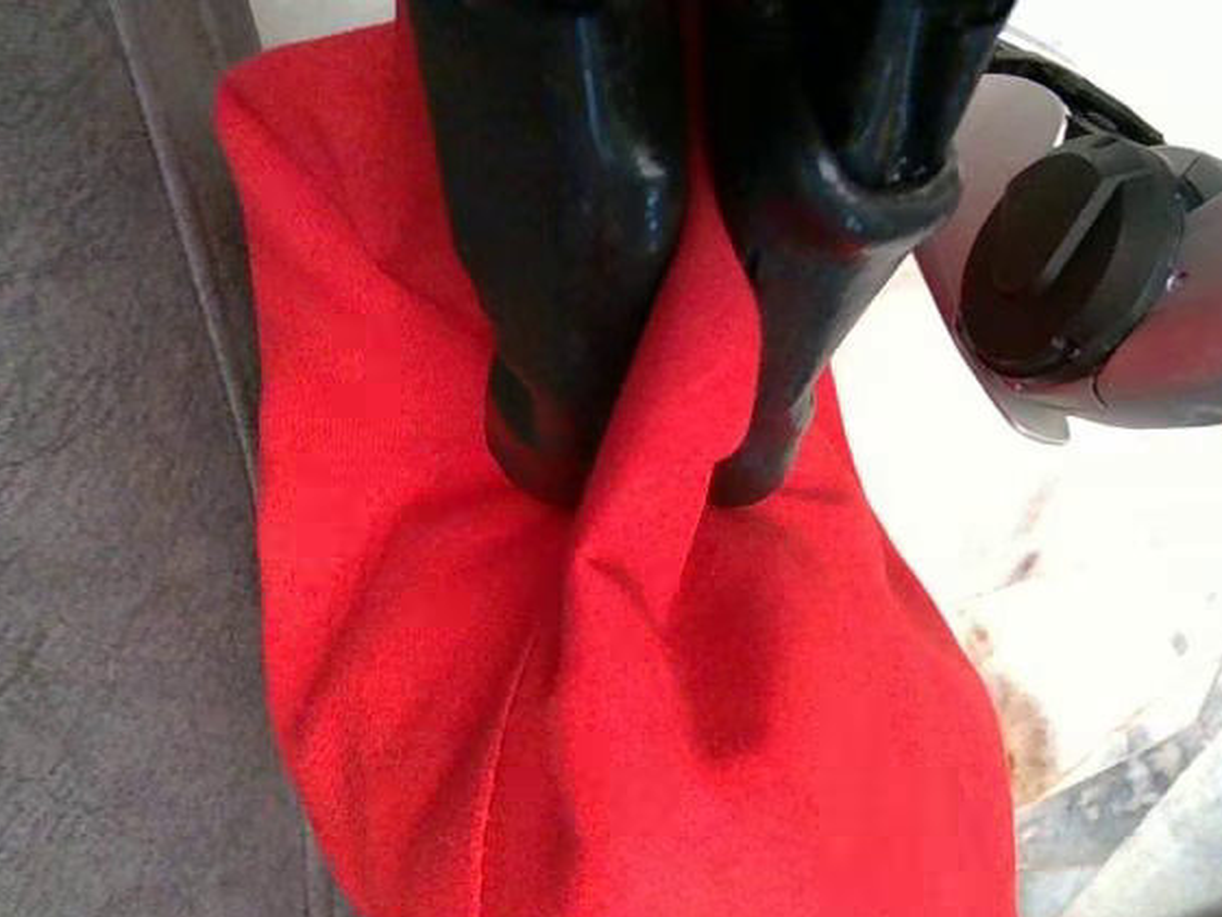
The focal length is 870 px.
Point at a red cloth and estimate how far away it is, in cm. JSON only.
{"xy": [645, 763], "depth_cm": 7.1}
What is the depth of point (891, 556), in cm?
12.6
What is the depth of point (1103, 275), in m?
0.270
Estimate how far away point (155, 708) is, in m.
0.149
